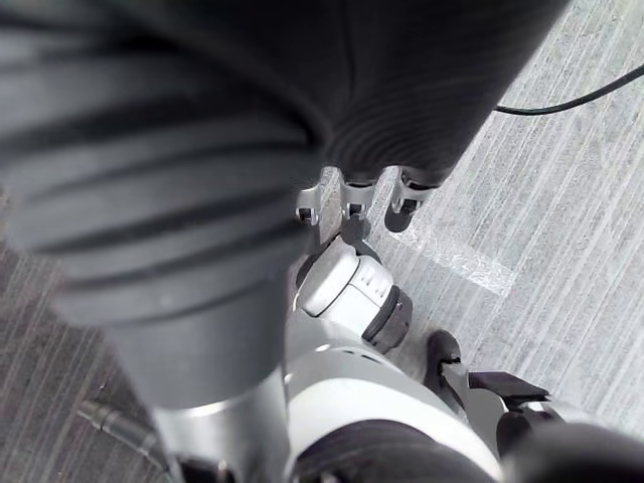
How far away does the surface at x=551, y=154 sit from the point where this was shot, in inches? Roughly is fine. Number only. 25
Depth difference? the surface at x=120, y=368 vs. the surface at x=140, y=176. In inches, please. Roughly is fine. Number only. 25
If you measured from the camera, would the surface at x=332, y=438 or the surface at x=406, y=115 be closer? surface at x=406, y=115
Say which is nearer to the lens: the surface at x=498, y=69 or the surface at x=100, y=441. surface at x=498, y=69
